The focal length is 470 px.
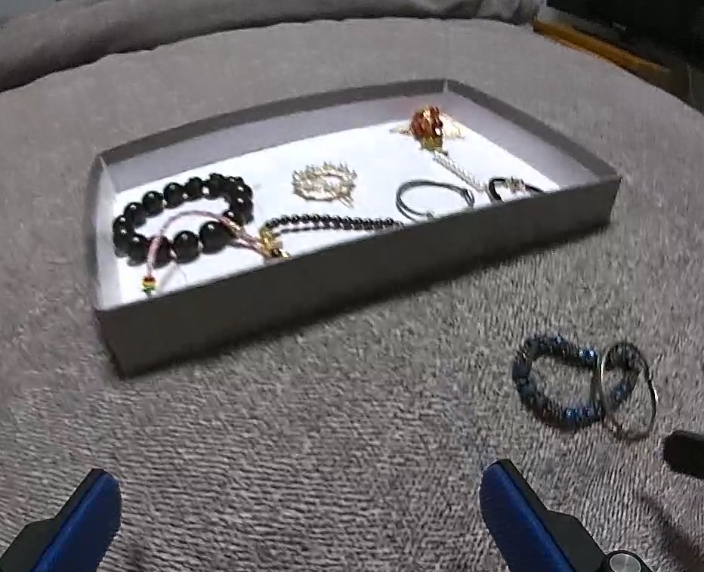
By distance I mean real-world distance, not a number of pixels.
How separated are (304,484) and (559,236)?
0.19 m

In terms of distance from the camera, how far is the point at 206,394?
162 mm

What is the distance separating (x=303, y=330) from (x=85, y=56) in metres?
0.75

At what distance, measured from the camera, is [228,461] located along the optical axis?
0.463ft

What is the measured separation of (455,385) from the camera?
16.9cm

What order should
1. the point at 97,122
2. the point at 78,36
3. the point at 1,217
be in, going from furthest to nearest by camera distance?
the point at 78,36 > the point at 97,122 > the point at 1,217

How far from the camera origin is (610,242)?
246mm

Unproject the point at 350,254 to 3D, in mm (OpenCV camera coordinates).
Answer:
(-1, -13, 185)

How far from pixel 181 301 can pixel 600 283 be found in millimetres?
200

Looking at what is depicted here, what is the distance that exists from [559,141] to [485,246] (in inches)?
5.21

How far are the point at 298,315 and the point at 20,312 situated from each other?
0.510 ft

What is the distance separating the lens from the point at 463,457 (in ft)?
0.49

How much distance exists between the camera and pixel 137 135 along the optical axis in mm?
374

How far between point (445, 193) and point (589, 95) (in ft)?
1.25

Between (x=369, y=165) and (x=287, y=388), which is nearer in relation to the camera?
(x=287, y=388)

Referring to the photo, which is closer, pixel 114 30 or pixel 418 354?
pixel 418 354

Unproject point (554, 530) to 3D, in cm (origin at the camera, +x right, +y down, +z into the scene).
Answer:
(4.2, 4.7, 7.7)

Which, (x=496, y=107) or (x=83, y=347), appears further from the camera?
(x=496, y=107)

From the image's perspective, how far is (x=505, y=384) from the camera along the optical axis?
17.1 centimetres

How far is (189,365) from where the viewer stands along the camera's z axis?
6.82 inches

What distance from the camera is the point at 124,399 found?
159mm

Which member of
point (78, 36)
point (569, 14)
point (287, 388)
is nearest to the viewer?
point (287, 388)

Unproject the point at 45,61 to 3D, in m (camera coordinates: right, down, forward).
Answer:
(-0.503, -0.408, 0.605)
